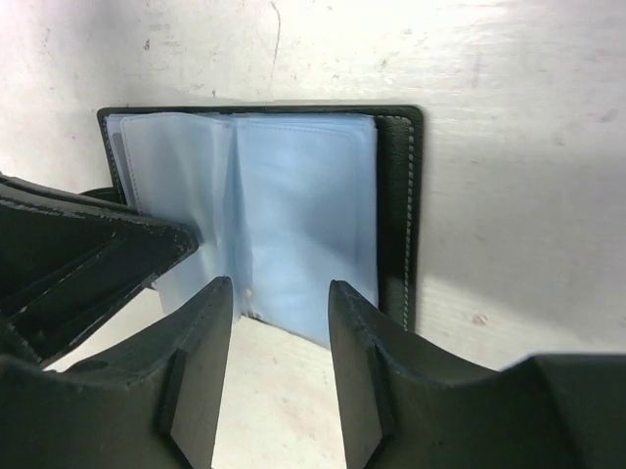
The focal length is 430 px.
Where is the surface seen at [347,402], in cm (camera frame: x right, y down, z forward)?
(0.8, 4.1, 10.3)

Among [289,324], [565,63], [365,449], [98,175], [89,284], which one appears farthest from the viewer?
[98,175]

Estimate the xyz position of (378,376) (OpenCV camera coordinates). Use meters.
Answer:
(0.011, 0.024, 0.073)

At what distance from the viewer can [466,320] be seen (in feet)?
0.532

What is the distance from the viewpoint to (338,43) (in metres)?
0.141

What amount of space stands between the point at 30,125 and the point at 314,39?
19.3 cm

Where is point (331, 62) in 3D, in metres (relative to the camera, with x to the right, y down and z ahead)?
(0.006, -0.059, 0.144)

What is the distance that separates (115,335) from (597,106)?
0.984ft

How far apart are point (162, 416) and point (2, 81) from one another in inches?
10.27

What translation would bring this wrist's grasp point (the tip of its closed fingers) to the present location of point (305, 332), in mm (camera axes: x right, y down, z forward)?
(9, 27, 48)

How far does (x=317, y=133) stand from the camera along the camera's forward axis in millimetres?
145

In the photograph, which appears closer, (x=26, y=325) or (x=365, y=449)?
(x=365, y=449)

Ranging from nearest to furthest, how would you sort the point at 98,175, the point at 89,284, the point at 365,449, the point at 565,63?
the point at 365,449 → the point at 565,63 → the point at 89,284 → the point at 98,175

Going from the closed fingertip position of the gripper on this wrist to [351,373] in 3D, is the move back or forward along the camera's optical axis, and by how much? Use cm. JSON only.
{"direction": "back", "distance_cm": 5.1}

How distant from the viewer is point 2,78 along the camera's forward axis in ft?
0.764

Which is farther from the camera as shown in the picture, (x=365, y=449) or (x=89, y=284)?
(x=89, y=284)

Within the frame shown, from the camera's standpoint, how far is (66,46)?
0.652ft

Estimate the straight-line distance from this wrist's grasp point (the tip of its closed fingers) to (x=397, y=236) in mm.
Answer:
47

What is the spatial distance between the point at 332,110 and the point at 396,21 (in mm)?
35

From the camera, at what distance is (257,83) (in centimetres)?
16.0

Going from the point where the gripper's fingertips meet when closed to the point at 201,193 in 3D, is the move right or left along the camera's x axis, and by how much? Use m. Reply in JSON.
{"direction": "left", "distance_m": 0.036}

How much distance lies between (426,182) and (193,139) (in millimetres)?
94

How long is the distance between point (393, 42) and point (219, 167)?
0.262ft

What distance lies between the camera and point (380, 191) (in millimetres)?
153

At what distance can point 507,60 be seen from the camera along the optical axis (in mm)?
122

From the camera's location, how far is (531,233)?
0.454ft
